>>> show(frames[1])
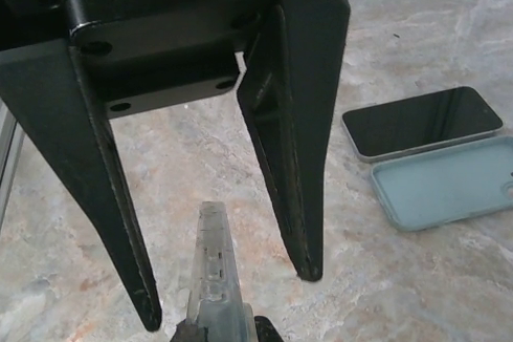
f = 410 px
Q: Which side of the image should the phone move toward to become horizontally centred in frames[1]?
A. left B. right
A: A
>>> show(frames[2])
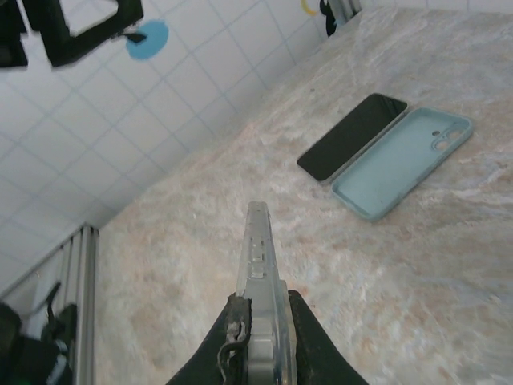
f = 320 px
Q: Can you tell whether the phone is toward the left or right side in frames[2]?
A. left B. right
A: B
